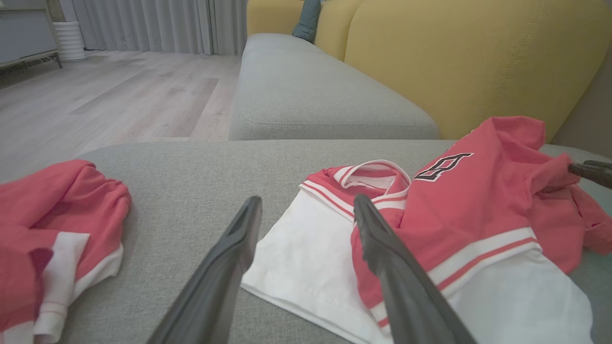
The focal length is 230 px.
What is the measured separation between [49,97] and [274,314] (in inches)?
86.84

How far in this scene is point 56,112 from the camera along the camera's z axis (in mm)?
1258

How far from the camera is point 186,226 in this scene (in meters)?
0.21

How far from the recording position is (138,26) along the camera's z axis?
2842mm

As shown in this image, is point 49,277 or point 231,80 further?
point 231,80

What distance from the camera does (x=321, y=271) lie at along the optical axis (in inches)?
7.05

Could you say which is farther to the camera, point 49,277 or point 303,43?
point 303,43

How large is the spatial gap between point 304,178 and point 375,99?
48.0 centimetres

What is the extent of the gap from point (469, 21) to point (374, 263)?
0.79 m

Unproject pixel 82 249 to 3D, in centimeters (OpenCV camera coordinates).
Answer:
(-15.7, 4.7, 15.7)

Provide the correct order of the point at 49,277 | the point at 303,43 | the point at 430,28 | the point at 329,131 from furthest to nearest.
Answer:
1. the point at 303,43
2. the point at 430,28
3. the point at 329,131
4. the point at 49,277

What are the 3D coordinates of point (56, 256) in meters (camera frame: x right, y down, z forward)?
(-0.161, 0.048, 0.142)

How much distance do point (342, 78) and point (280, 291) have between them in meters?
0.80

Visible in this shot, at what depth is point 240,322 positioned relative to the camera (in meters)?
0.15

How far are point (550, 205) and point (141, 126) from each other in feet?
4.94

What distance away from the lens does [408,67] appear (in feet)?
2.74

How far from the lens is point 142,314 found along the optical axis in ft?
0.48

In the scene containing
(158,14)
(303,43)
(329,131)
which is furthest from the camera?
(158,14)

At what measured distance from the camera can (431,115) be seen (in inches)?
28.28

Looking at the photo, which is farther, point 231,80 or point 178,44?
point 178,44

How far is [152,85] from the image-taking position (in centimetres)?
179.1

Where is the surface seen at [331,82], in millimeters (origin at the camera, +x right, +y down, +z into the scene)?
(80, -311, 726)

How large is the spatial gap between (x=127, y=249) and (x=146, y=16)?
3.85 meters
